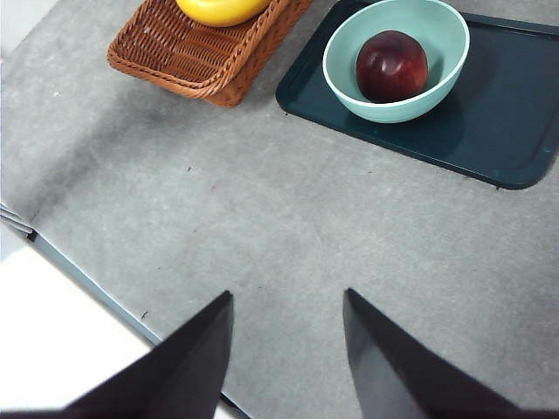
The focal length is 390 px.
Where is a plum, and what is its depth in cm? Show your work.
Location: (392, 65)
Opposite edges: (355, 67), (427, 67)
Span in the image = 427 - 355 = 72 px
True span ≈ 6.1 cm
Depth = focal length * true span / span in the image = 390 * 6.1 / 72 = 33.0 cm
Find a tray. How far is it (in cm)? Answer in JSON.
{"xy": [511, 114], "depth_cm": 33.5}
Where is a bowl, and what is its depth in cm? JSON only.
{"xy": [347, 36], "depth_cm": 37.0}
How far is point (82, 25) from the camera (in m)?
0.64
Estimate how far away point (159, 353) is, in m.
0.09
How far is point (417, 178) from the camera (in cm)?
34.2
